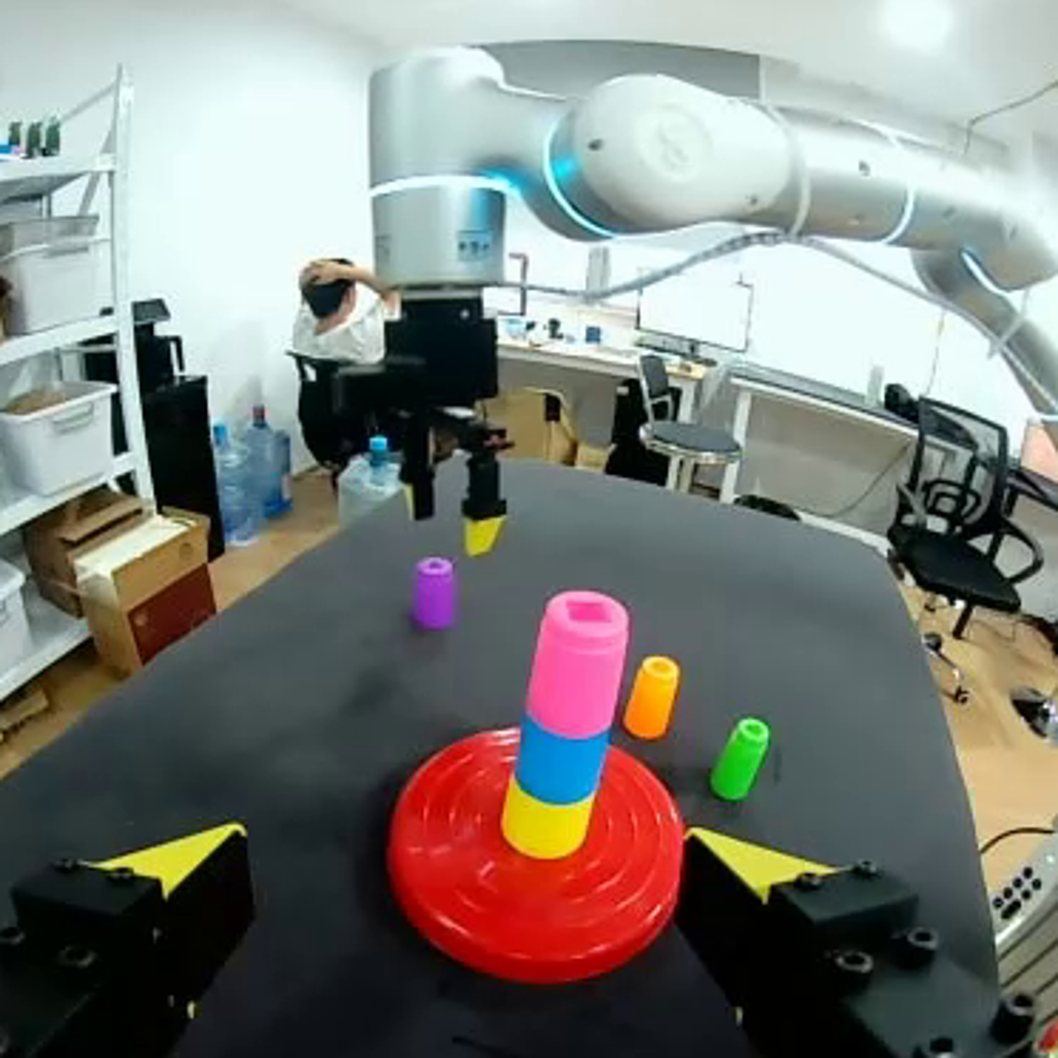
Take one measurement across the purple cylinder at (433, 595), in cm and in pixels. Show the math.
True span: about 6.3 cm
Edges: (433, 558), (433, 629)
Apparent span = 629 - 558 = 71 px
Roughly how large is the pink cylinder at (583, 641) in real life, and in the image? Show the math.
True span: about 6.4 cm
Edges: (565, 734), (593, 591)
Apparent span = sqrt((593 - 565)^2 + (734 - 591)^2) = 146 px
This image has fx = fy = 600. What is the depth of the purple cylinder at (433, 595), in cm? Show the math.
Distance from the camera = focal length * true span / apparent span = 600 * 6.3 / 71 = 53.2 cm
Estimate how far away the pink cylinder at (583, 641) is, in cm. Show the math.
Distance from the camera = focal length * true span / apparent span = 600 * 6.4 / 146 = 26.3 cm
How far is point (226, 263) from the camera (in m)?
2.115
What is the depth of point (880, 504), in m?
2.620
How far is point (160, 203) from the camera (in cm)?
168.1
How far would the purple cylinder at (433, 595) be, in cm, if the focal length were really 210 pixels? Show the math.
Distance from the camera = focal length * true span / apparent span = 210 * 6.3 / 71 = 18.6 cm
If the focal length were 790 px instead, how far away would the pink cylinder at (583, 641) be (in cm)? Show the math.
Distance from the camera = focal length * true span / apparent span = 790 * 6.4 / 146 = 34.6 cm
